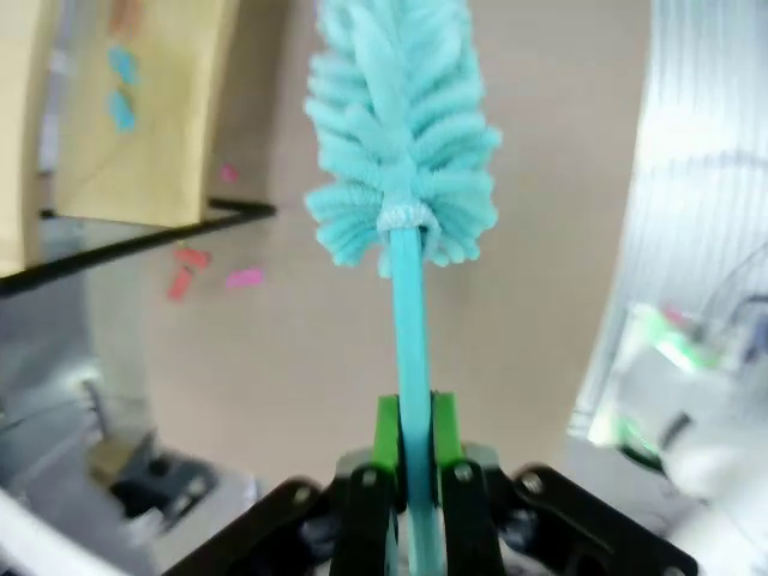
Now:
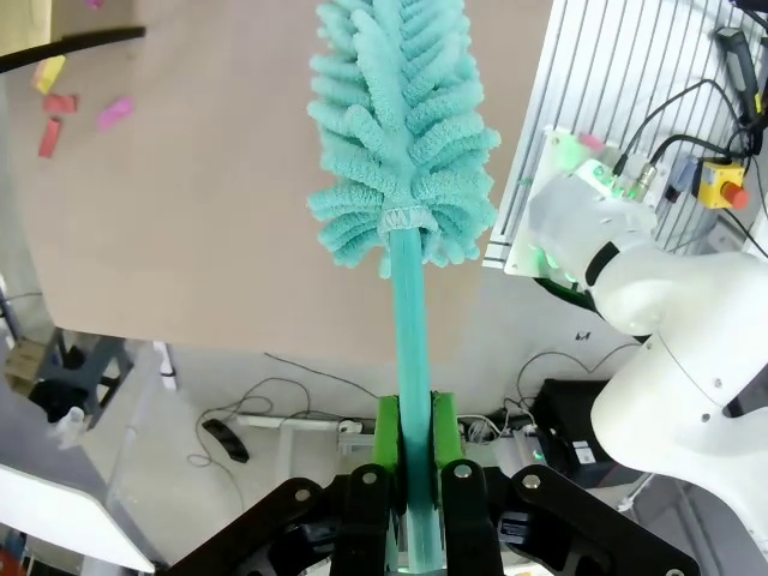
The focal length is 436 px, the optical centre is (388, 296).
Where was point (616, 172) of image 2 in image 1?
[694, 340]
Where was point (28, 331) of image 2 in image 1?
[117, 430]
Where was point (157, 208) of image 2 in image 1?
[276, 364]
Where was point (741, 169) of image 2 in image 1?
out of view
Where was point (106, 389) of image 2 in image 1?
[188, 501]
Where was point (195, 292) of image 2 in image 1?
[301, 441]
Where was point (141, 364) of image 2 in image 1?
[223, 486]
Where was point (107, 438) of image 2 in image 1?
[177, 545]
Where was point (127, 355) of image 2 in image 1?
[212, 477]
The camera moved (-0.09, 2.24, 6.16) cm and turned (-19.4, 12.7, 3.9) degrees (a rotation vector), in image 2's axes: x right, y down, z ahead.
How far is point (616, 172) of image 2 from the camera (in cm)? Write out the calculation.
Match in image 1: (694, 340)
Lens distortion: too large to triangulate
Estimated depth ≈ 54.0 cm
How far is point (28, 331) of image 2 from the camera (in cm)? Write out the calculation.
Match in image 1: (117, 430)
Lens distortion: too large to triangulate
Estimated depth ≈ 160.9 cm
